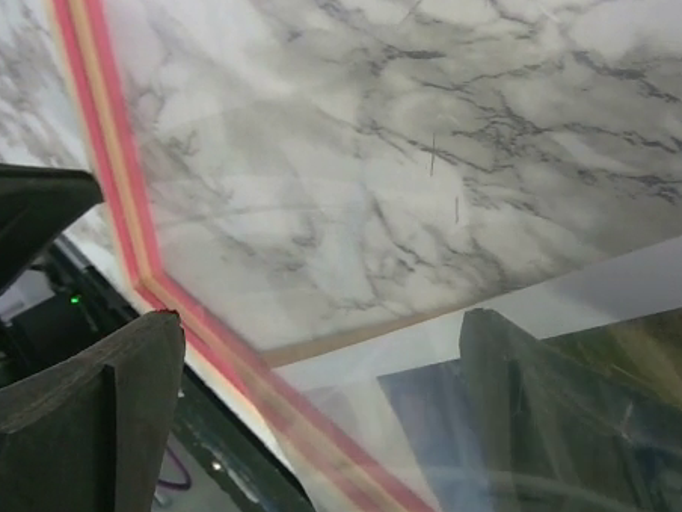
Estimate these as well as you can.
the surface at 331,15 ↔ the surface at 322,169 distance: 5.6 cm
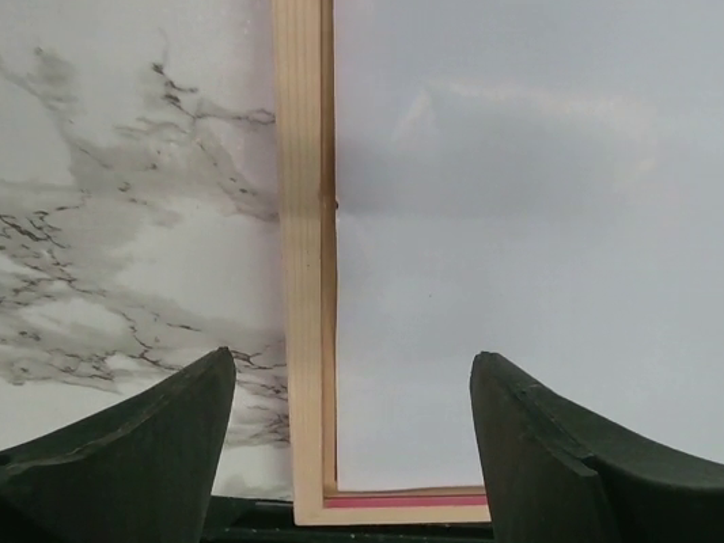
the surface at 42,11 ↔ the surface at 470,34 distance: 13.7 cm
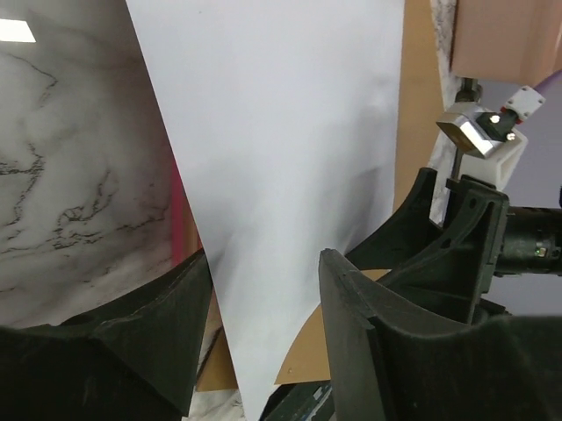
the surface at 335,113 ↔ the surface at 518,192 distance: 58.3 cm
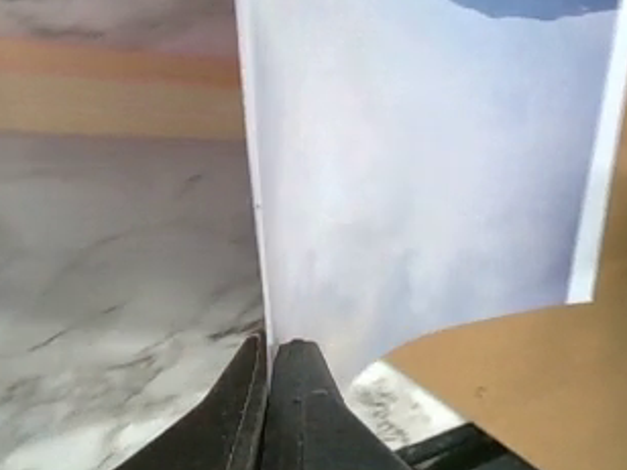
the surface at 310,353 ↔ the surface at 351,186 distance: 13.5 cm
